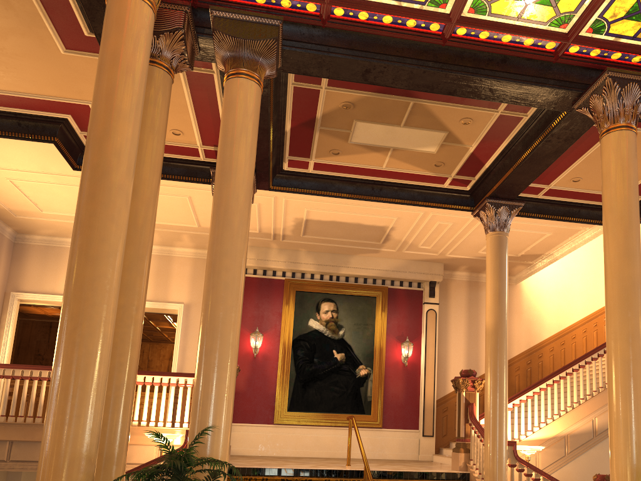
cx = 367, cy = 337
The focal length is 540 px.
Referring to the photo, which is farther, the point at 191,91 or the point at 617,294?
the point at 191,91

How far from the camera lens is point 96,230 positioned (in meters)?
3.80

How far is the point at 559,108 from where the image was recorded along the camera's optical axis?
20.7ft

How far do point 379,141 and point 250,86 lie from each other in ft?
9.75

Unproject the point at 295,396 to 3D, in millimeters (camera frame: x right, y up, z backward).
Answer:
(-1569, -1379, -12673)

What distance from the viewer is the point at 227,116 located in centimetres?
500

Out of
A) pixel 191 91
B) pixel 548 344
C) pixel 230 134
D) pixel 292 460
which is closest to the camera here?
pixel 230 134

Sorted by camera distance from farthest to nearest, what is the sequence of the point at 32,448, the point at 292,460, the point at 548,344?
the point at 548,344 > the point at 292,460 > the point at 32,448

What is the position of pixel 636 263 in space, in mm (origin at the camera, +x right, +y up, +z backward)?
(2727, 735, -5444)

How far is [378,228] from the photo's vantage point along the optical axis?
37.1 feet

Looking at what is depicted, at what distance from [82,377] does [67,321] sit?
15.8 inches

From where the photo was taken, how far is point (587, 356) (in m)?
10.1

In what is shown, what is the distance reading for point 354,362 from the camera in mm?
13040

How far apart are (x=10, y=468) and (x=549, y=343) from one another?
39.2ft

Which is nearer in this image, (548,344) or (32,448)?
(32,448)

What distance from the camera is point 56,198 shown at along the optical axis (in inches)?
408

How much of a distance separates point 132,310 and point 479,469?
6.26 m

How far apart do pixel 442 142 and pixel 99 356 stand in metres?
5.67

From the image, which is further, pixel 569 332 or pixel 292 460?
pixel 569 332

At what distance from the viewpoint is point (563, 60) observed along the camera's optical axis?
5.86 meters

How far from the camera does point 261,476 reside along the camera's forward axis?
8554 mm

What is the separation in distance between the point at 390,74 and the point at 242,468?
236 inches

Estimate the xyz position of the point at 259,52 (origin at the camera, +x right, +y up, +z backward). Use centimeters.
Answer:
(-101, 268, -511)
